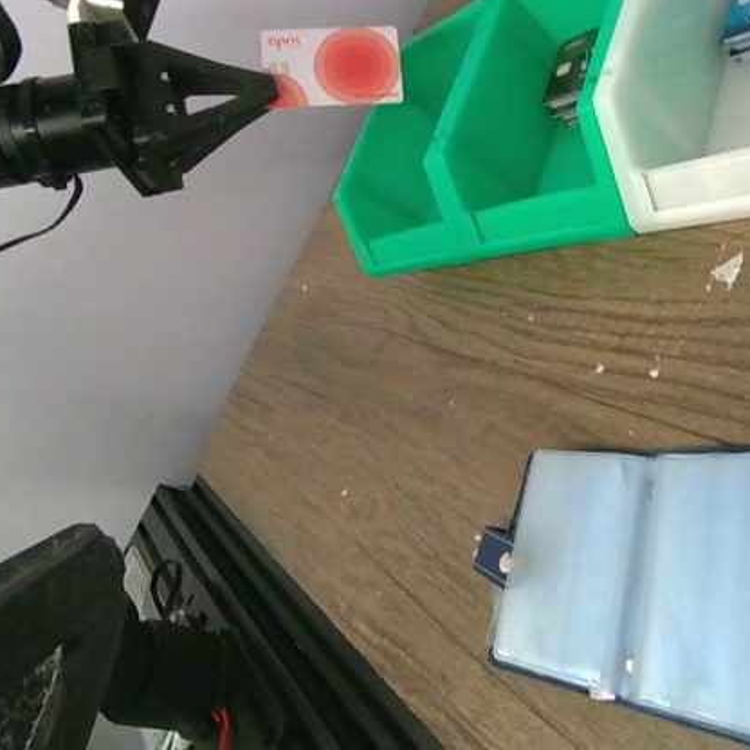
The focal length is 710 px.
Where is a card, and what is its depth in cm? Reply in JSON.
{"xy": [352, 64], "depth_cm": 43.9}
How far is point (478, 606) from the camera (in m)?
0.35
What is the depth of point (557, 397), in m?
0.37
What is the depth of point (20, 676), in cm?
7.5
